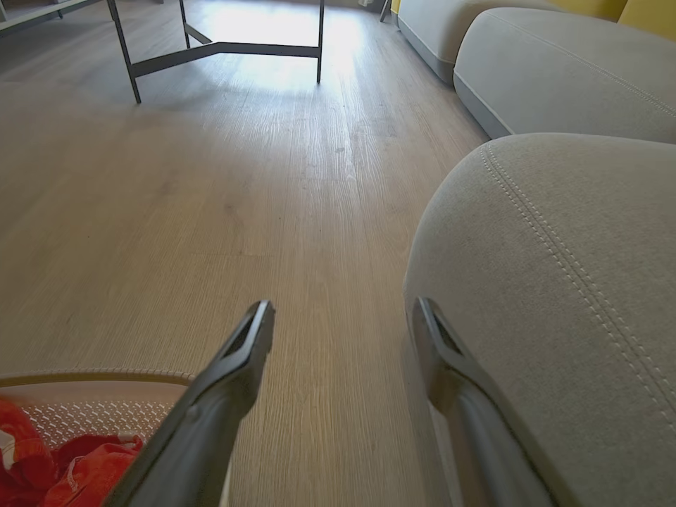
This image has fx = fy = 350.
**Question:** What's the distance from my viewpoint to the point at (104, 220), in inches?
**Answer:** Around 28.6 inches

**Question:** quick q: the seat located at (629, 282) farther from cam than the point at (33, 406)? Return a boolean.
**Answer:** False

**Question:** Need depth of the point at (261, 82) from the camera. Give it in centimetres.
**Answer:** Around 139.3 centimetres

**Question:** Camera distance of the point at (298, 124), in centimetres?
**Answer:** Around 113.1 centimetres

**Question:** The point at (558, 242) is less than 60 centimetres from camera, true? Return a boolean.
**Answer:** True

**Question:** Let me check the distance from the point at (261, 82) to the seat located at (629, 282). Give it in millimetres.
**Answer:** Around 1463 millimetres

